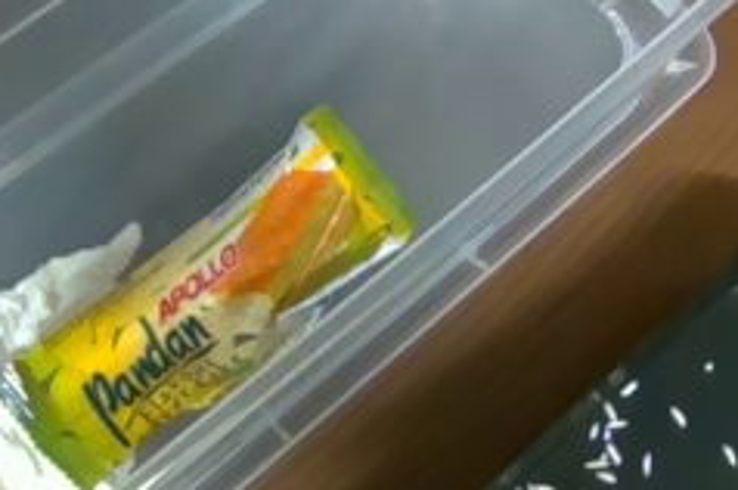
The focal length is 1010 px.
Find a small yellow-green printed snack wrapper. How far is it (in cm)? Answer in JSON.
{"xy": [175, 339], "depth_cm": 30.1}
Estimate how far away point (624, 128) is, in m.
0.357
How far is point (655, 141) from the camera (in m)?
0.357
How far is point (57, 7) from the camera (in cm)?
28.7
